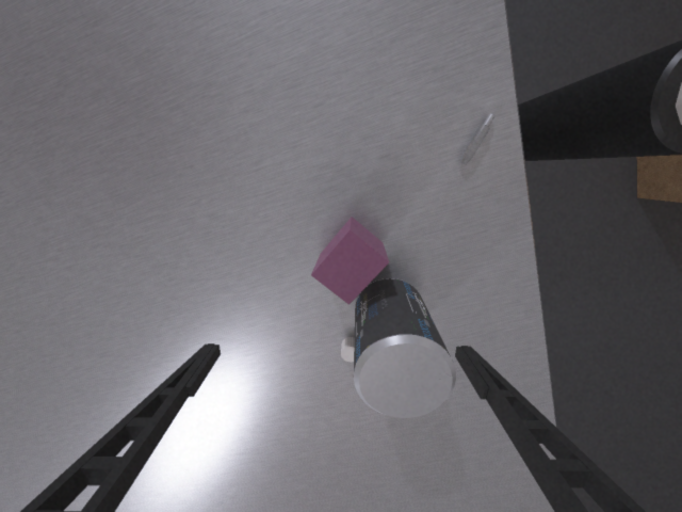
Calculate the distance from the can at (x=399, y=352) to the block at (x=351, y=261). [mm]
Straight line: 77 mm.
What's the camera-distance offset of the cap at (x=347, y=349) beyond the can at (x=399, y=352), in mm?
110 mm farther.
the depth at the point at (x=159, y=302), in mm?
Looks like 316 mm.
Let me check the distance from the point at (x=492, y=245) to the cap at (x=347, y=349). [mm]
Around 185 mm.
How far into the scene is the point at (x=199, y=301), counting from the camera, in mm?
It's 312 mm away.
what is distance of the point at (x=59, y=392) to the camera
[mm]
Estimated at 368 mm.
Camera-to-block at (x=351, y=261) range, in mm?
I'd estimate 221 mm.
I want the one farther from the camera, the point at (x=492, y=245) or the point at (x=135, y=354).
The point at (x=135, y=354).
